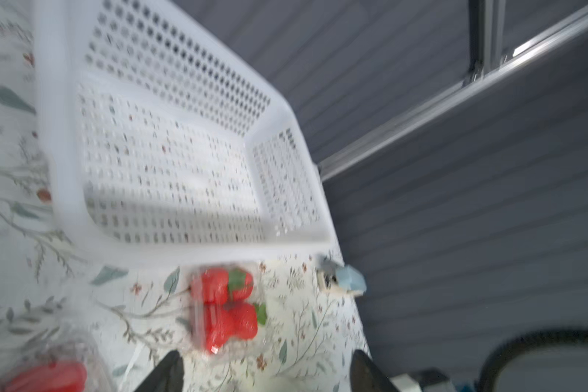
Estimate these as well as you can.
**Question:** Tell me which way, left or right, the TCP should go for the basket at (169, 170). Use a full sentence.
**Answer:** Relative to the end effector, the basket at (169, 170) falls on the left.

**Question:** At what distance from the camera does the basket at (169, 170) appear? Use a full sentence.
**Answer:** The basket at (169, 170) appears at a camera distance of 0.316 metres.

